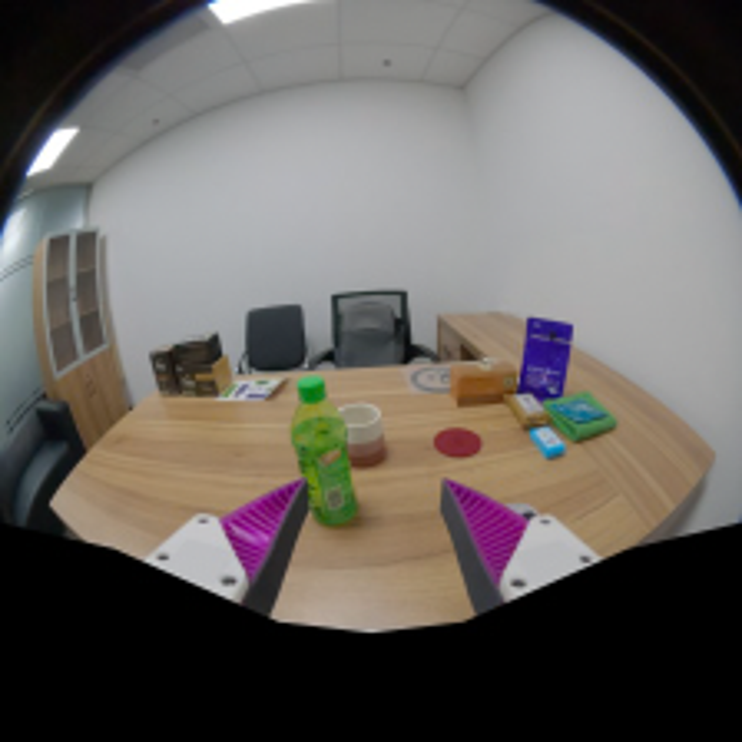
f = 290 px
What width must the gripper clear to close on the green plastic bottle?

5.4 centimeters

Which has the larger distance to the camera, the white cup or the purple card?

the purple card

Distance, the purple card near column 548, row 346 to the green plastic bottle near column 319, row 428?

54.8 centimeters

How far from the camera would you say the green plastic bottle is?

29.1 centimeters

